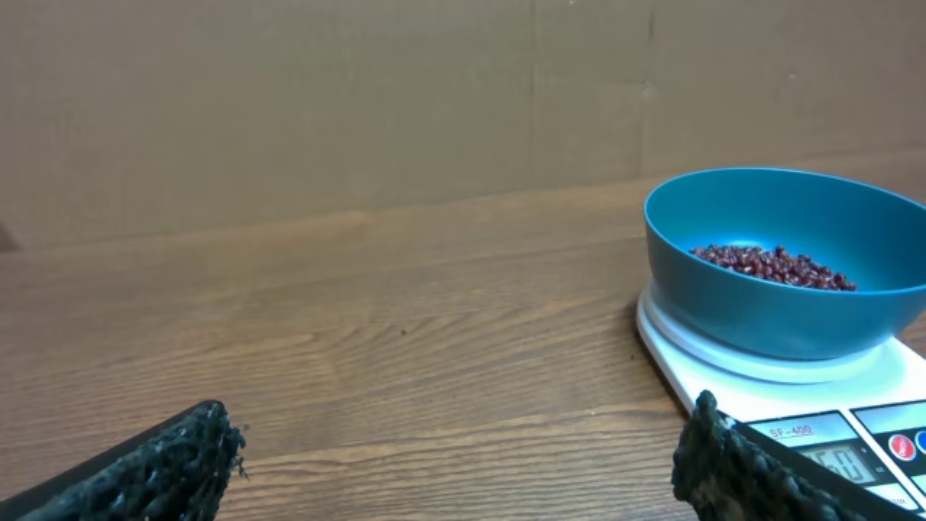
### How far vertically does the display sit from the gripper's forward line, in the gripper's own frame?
down by 125 millimeters

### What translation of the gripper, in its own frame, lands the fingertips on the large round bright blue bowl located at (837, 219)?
right by 264 millimeters / down by 46 millimeters / forward by 240 millimeters

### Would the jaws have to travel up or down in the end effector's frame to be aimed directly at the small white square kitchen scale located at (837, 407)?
down

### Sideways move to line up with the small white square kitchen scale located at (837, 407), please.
right by 211 millimeters

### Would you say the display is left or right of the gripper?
right

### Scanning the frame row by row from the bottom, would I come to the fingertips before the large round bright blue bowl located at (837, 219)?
yes

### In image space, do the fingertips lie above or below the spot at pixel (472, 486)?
above

